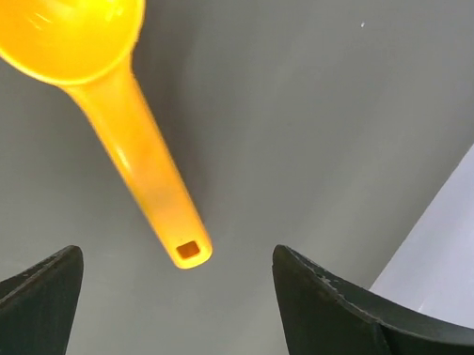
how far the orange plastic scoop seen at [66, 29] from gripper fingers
98 mm
